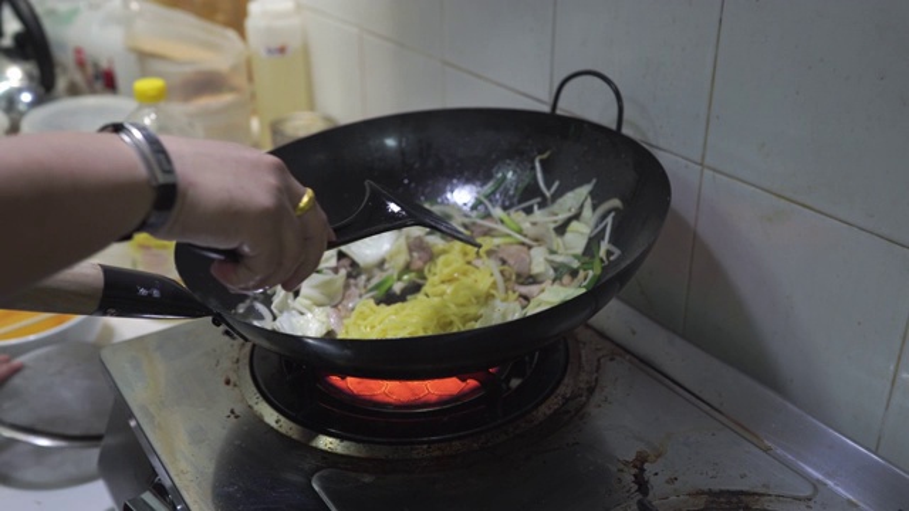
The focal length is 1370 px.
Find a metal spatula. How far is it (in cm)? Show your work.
Position in the image: (377, 220)
Edges: (189, 246), (476, 240)
Apparent size = √((476 - 189)² + (246 - 240)²) = 287 px
Actual size ≈ 20.0 cm
Distance from the camera = focal length × actual size / apparent size = 1370 × 20.0 / 287 = 95.5 cm
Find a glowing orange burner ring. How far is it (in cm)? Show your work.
Position in the image: (404, 391)
Edges: (330, 389), (482, 392)
Apparent size = √((482 - 330)² + (392 - 389)²) = 152 px
Actual size ≈ 10.7 cm
Distance from the camera = focal length × actual size / apparent size = 1370 × 10.7 / 152 = 96.4 cm
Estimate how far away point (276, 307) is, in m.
1.046
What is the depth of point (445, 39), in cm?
123.1
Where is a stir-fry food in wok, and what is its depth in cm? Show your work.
Position in the image: (453, 270)
Edges: (257, 321), (610, 227)
Apparent size = √((610 - 257)² + (321 - 227)²) = 365 px
Actual size ≈ 28.2 cm
Distance from the camera = focal length × actual size / apparent size = 1370 × 28.2 / 365 = 105.8 cm
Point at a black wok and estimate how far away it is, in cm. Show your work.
Position in the image: (441, 179)
Edges: (198, 294), (658, 162)
Apparent size = √((658 - 198)² + (294 - 162)²) = 479 px
Actual size ≈ 38.0 cm
Distance from the camera = focal length × actual size / apparent size = 1370 × 38.0 / 479 = 108.7 cm
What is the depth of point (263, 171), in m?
0.821
